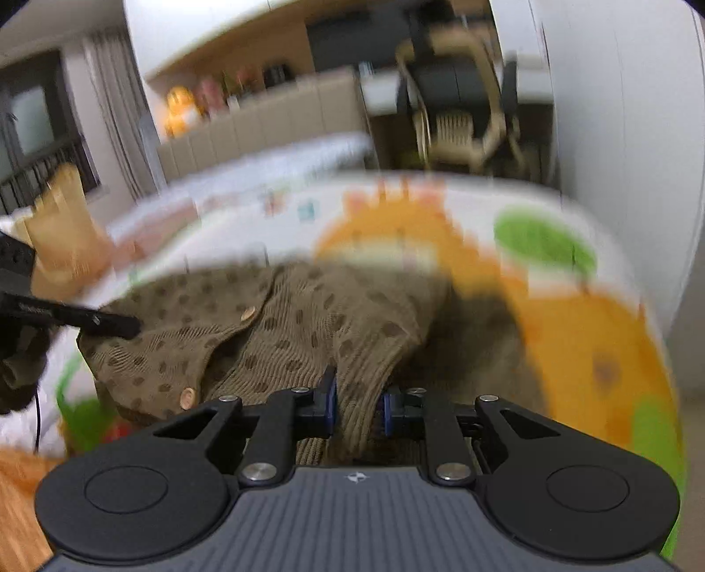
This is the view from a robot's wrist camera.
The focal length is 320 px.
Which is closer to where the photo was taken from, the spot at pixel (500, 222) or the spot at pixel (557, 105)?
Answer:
spot at pixel (500, 222)
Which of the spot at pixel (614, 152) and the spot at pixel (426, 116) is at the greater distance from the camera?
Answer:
spot at pixel (426, 116)
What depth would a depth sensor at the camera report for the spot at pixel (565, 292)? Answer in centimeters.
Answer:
26.7
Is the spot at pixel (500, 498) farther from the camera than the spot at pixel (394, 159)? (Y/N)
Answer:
N
